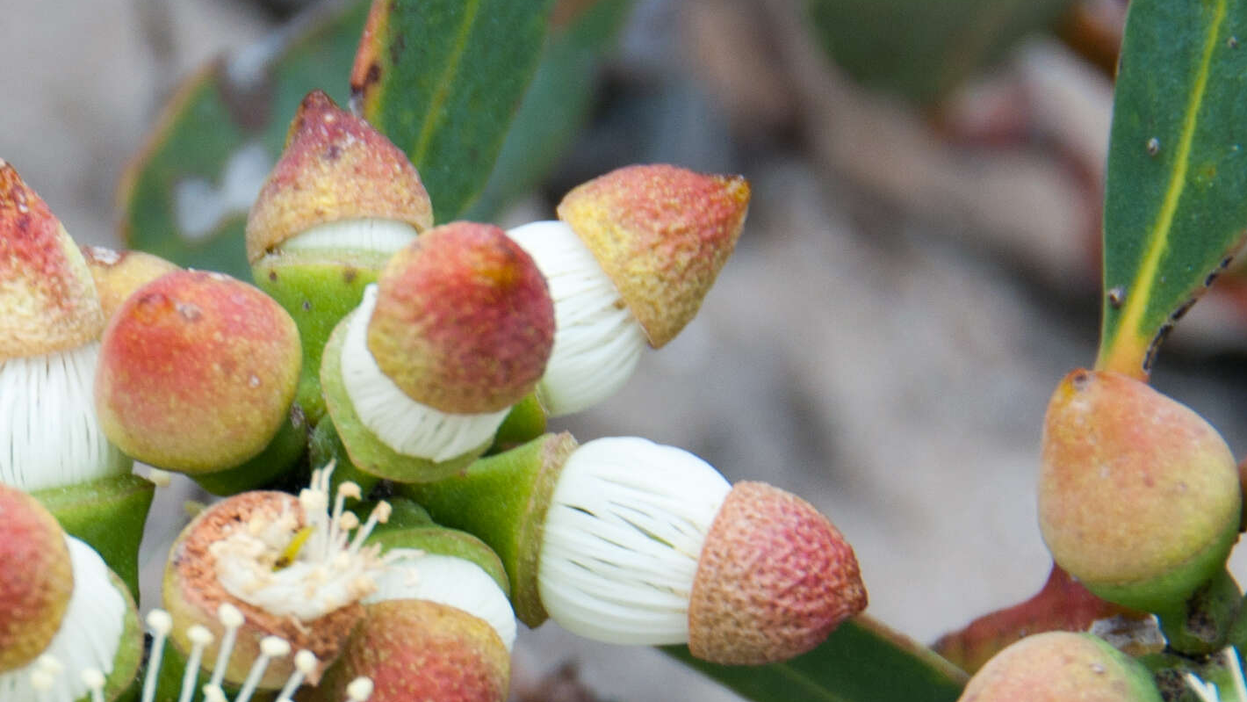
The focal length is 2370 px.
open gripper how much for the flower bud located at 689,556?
7 millimetres
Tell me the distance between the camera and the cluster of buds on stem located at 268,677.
90 millimetres
